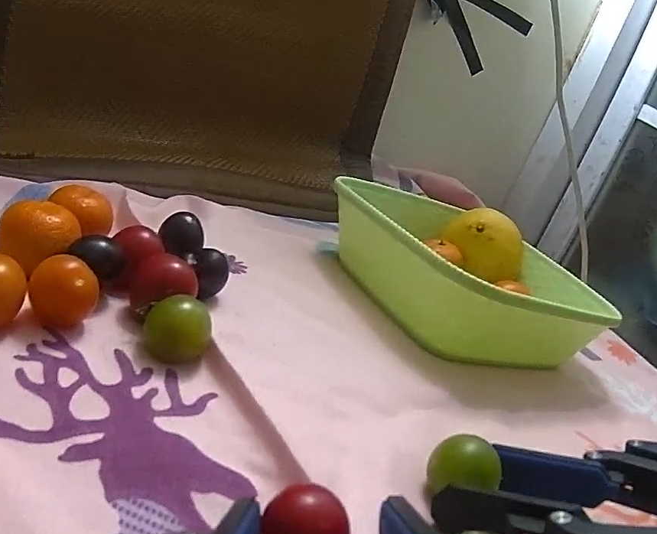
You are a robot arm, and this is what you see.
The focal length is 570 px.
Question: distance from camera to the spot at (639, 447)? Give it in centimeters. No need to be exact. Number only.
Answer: 19

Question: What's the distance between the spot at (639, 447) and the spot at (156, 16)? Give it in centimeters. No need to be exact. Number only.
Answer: 42

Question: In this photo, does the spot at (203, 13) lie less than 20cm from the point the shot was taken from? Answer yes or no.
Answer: No

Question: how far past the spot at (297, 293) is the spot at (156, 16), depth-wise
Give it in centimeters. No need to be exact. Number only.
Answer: 8

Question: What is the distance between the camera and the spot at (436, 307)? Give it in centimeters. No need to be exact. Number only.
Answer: 29

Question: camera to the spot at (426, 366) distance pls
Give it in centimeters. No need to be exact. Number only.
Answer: 29

